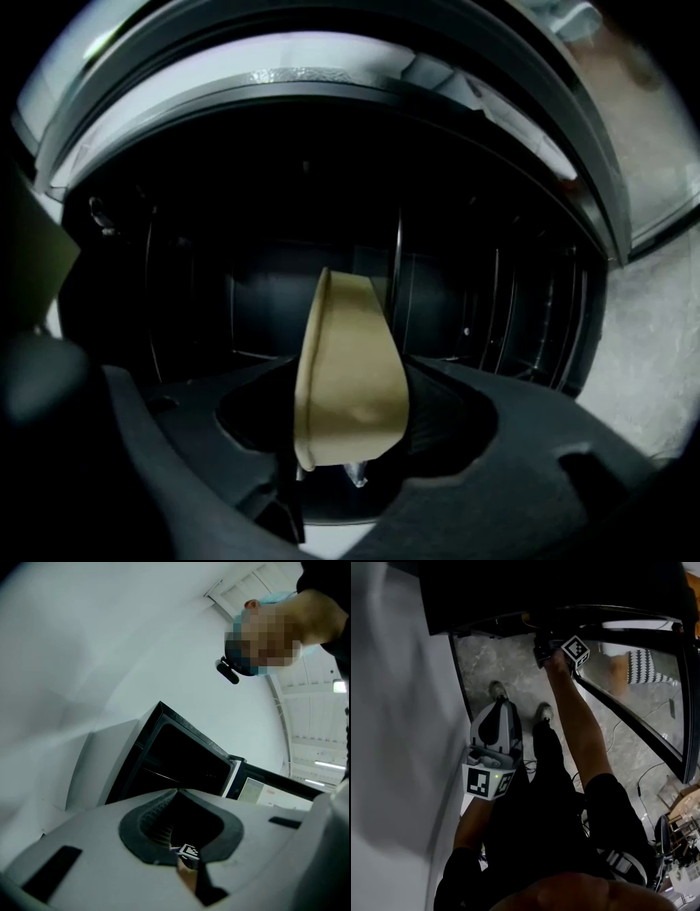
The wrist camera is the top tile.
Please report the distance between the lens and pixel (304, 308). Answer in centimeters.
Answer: 32.7 centimeters
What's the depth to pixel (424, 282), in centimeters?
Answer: 34.5 centimeters
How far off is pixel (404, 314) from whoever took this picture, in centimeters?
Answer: 34.6 centimeters
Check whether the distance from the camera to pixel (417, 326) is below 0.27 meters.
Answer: no
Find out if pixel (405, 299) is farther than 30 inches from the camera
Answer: no
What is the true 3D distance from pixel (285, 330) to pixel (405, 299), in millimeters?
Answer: 266 millimeters
